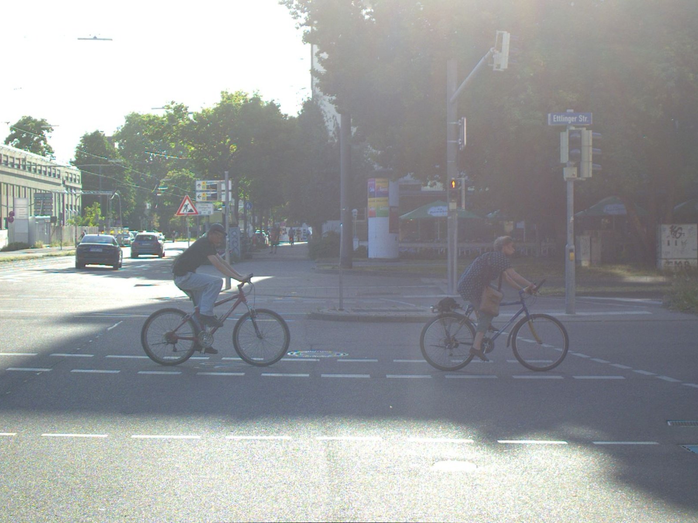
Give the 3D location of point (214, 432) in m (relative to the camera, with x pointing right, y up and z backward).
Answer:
(-1.06, -1.34, -11.76)

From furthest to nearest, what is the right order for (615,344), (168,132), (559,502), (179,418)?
(168,132) → (615,344) → (179,418) → (559,502)

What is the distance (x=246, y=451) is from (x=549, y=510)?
8.99ft

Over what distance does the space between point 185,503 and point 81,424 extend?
140 inches

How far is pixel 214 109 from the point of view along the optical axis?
77622mm

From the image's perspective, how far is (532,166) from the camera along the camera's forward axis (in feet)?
157

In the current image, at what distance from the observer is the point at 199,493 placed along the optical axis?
8.95 m

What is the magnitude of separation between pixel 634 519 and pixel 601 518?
19 centimetres

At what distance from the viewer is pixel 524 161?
4698 cm

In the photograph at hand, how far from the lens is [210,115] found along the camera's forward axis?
7752 cm

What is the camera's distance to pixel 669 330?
74.2ft

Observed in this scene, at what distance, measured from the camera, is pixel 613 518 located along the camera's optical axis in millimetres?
8594

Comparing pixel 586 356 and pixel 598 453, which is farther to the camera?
pixel 586 356

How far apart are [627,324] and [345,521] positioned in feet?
51.9

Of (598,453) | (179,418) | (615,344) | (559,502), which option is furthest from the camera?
(615,344)

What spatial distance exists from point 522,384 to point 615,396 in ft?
4.22

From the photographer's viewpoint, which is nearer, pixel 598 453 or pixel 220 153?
pixel 598 453

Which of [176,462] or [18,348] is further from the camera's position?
[18,348]

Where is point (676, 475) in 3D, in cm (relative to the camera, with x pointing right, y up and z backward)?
(221, -144, -1014)

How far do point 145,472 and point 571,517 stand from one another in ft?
9.28

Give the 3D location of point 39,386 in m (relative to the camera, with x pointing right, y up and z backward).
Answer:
(-3.08, -1.24, -14.82)

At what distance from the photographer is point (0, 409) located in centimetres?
1324

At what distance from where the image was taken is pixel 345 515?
8.36 meters
